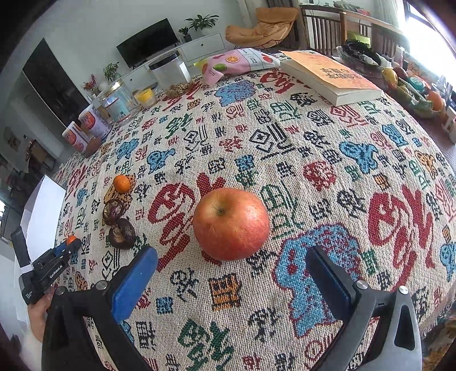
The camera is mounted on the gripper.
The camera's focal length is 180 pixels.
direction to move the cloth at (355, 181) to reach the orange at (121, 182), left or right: left
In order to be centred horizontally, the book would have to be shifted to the left.
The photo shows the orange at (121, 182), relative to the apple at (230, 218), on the left.
